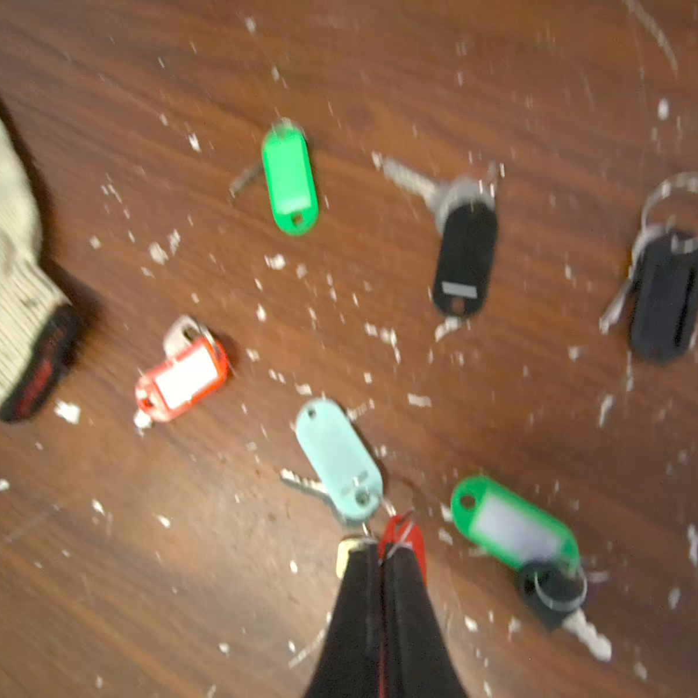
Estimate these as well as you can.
Query: How long is the green tag at (294, 202) physically (cm)? Number only.
Result: 5.5
Query: How wide do my fingers need to spread to hold the green tag at (294, 202) (cm)? Number only.
Result: 2.3
